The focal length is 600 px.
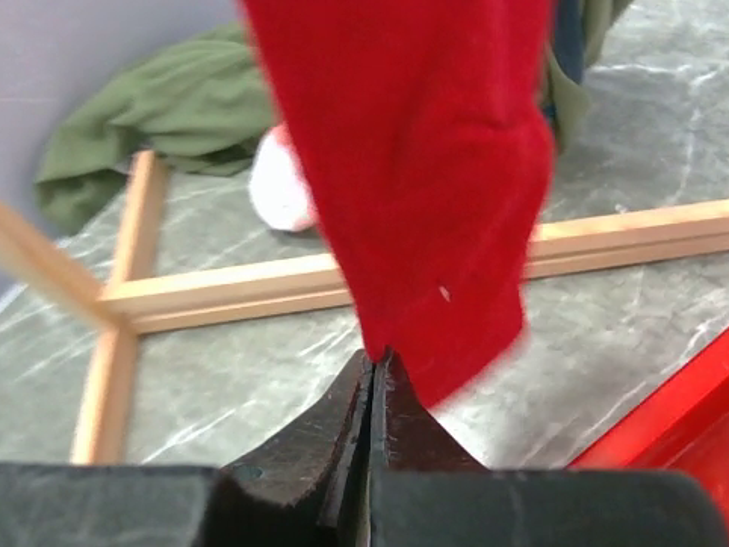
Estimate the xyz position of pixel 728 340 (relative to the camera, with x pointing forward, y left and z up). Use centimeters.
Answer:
(22.1, -14.1, -2.6)

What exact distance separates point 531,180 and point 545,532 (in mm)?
127

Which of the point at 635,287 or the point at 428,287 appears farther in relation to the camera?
the point at 635,287

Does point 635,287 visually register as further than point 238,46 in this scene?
No

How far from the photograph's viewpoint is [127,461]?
0.345 m

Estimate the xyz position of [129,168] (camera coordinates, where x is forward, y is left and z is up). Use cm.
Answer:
(46.0, 17.7, 7.9)

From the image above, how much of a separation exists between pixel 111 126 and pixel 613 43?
1.217ft

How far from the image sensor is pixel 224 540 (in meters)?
0.036

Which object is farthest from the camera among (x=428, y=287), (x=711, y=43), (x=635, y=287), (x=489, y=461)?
(x=711, y=43)

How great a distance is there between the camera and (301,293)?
1.160 feet

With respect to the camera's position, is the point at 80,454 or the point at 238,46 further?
the point at 238,46

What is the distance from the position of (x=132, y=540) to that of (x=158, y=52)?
1.602 ft

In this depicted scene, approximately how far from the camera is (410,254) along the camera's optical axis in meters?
0.140

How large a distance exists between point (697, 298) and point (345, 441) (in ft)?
0.949

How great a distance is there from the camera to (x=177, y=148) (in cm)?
43.6

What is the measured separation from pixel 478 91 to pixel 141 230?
33.5 centimetres

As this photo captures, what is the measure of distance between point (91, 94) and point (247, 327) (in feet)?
0.779

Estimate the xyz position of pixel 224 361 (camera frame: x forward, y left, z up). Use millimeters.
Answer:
(364, 85, -54)

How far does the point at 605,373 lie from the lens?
30.3 cm

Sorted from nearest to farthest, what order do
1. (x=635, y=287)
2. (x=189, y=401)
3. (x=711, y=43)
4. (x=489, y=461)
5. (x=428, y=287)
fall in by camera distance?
(x=428, y=287)
(x=489, y=461)
(x=635, y=287)
(x=189, y=401)
(x=711, y=43)

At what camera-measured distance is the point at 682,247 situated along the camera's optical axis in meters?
0.314

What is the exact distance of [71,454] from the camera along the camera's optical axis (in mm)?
357

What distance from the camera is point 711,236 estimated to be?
30.7cm
